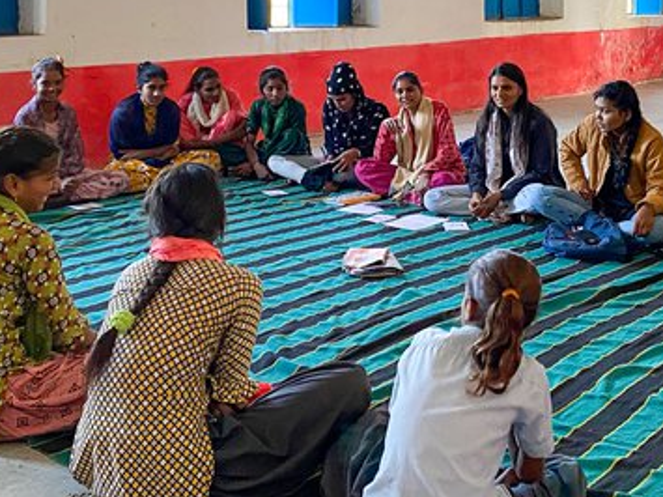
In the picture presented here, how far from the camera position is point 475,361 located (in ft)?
7.93

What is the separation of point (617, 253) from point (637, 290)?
509 millimetres

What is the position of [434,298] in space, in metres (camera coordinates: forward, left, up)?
(4.92, -0.42, -0.20)

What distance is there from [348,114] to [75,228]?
1998 mm

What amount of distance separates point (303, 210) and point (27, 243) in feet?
12.0

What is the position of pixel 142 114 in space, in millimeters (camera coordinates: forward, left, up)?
(7566, 1151, 821)

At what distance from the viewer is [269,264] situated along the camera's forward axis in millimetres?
5588

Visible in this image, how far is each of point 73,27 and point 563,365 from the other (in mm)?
5198

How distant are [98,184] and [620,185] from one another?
3.08 metres

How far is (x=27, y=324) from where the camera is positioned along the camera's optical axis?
11.4 feet

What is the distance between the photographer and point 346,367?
3.10m

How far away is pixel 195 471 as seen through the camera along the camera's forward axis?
293cm

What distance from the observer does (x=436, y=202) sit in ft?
21.8

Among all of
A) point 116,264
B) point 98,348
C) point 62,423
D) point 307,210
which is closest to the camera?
point 98,348

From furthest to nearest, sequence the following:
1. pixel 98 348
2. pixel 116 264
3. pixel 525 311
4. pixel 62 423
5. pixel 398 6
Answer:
pixel 398 6 → pixel 116 264 → pixel 62 423 → pixel 98 348 → pixel 525 311

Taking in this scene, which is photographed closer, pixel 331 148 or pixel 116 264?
pixel 116 264

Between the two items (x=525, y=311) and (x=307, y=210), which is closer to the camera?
(x=525, y=311)

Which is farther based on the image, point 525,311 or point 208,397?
point 208,397

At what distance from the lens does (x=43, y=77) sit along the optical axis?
6980 mm

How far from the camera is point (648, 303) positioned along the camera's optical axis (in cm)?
483

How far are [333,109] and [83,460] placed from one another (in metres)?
4.79

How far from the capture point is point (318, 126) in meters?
10.5

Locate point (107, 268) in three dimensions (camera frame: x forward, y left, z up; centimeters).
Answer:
(546, 98, -8)
